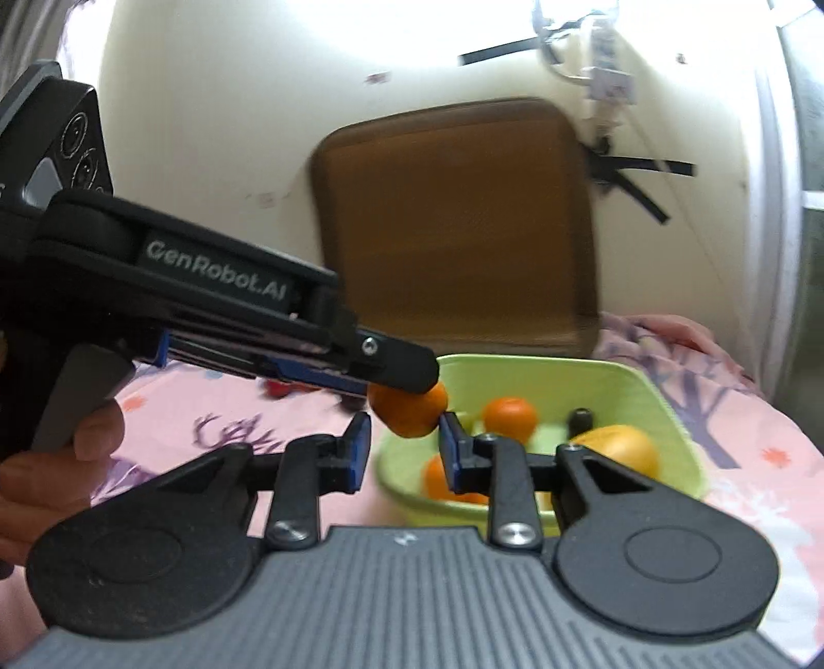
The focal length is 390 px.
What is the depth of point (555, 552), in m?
0.051
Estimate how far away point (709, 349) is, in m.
0.389
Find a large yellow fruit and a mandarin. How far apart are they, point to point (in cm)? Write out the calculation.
Large yellow fruit: pixel (618, 448), depth ≈ 16.2 cm
Mandarin: pixel (408, 410), depth ≈ 14.2 cm
Offset in the image plane ≈ 10.7 cm
Depth offset = 16.2 - 14.2 = 2.0 cm
Total distance = √(offset in the image plane² + depth offset²) = √(10.7² + 2.0²) = 10.9 cm
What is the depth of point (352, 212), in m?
0.526
